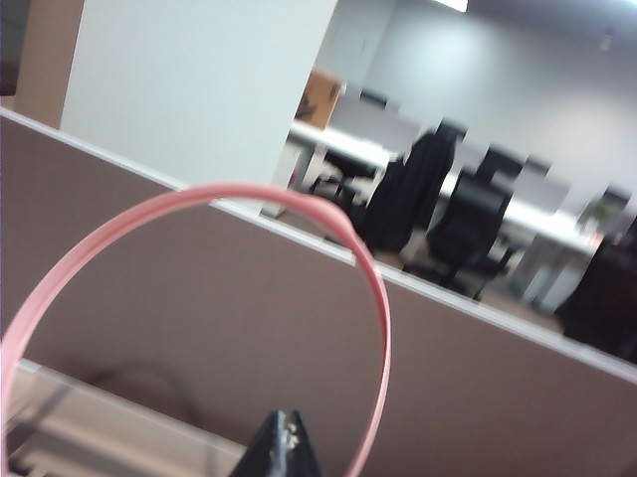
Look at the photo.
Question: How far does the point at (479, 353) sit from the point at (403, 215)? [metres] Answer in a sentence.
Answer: Going straight from the point at (403, 215) to the point at (479, 353) covers 2.3 m.

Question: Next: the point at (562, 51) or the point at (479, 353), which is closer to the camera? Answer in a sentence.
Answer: Of the point at (562, 51) and the point at (479, 353), the lower depth value goes to the point at (479, 353).

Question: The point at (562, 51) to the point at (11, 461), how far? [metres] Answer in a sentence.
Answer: Taking depth into account, the point at (562, 51) and the point at (11, 461) are 6.0 m apart.

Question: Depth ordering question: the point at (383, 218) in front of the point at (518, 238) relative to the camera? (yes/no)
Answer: yes

